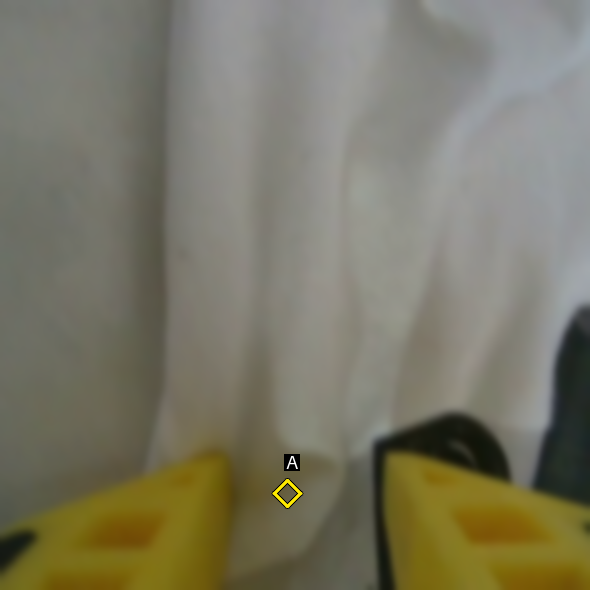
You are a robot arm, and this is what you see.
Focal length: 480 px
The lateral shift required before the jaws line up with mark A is 0.4 cm left.
